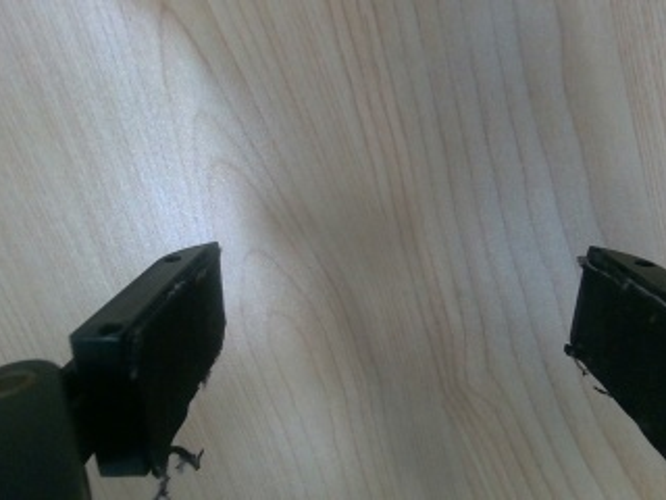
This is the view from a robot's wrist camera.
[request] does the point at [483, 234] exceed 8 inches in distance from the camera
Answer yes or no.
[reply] no
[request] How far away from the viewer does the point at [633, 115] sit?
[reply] Depth: 5.5 inches.
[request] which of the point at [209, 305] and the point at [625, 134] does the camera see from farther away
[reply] Probably the point at [625, 134].
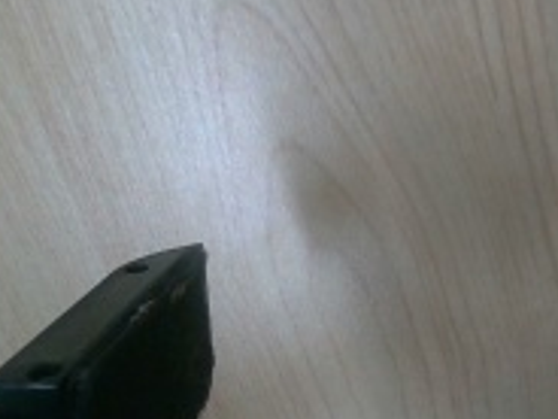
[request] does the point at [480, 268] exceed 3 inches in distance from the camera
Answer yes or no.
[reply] yes
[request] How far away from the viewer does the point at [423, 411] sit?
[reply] Depth: 5.7 inches.
